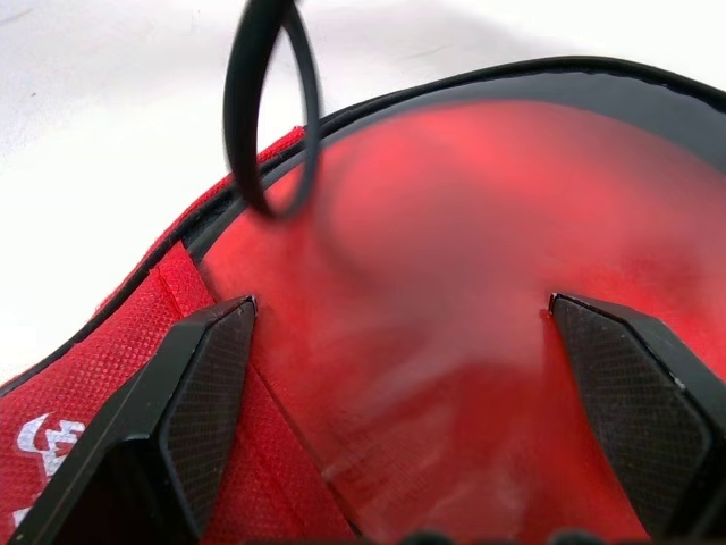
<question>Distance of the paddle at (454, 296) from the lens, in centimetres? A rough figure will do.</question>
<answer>approximately 10 centimetres</answer>
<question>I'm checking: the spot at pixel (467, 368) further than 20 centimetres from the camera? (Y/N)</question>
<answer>N</answer>
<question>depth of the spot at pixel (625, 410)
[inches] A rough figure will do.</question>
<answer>approximately 3 inches</answer>
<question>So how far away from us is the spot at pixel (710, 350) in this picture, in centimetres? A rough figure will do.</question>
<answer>approximately 10 centimetres</answer>
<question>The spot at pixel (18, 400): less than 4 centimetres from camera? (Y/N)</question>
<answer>N</answer>
